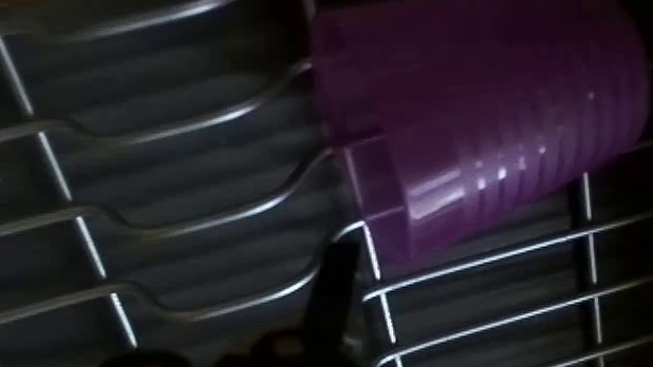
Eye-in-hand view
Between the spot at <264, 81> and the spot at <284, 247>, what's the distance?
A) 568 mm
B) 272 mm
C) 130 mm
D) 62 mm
D)
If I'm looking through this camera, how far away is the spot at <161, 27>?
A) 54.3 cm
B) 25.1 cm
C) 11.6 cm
B)
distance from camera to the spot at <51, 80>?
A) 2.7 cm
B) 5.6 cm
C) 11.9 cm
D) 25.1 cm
D)
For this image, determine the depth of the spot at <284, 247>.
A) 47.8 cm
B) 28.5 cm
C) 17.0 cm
B)
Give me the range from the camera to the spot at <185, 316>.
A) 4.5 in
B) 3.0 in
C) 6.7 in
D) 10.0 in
D)
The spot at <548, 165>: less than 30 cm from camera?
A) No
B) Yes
B)
